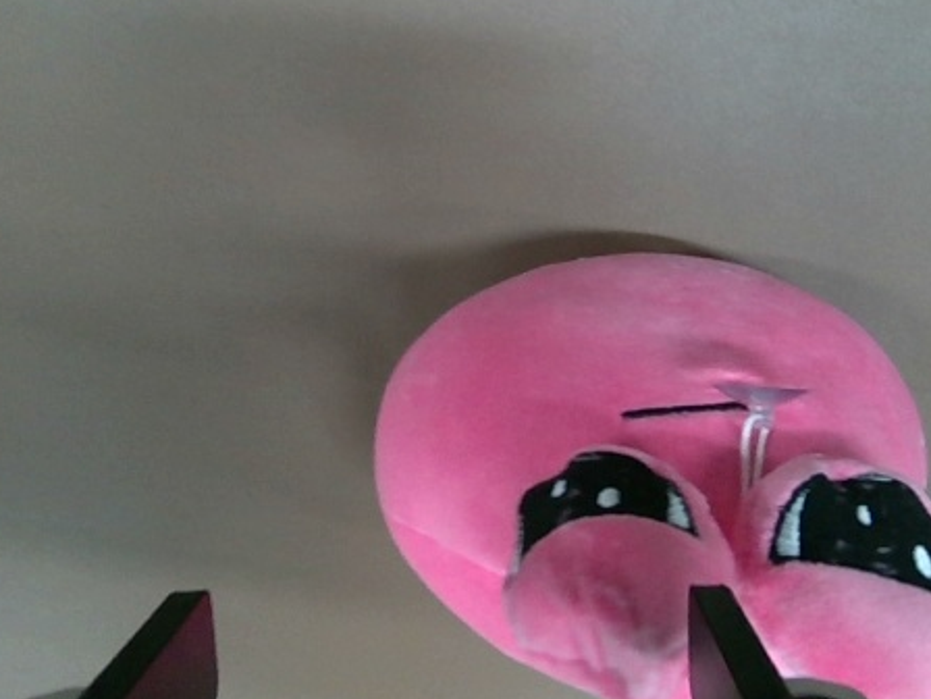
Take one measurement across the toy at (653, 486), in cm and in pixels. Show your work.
Real span ≈ 16.1 cm
Edge pixels: (376, 483), (923, 489)
Apparent span = √((923 − 376)² + (489 − 483)²) = 547 px
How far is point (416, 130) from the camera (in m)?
0.311
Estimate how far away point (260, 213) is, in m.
0.327
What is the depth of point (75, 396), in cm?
36.2
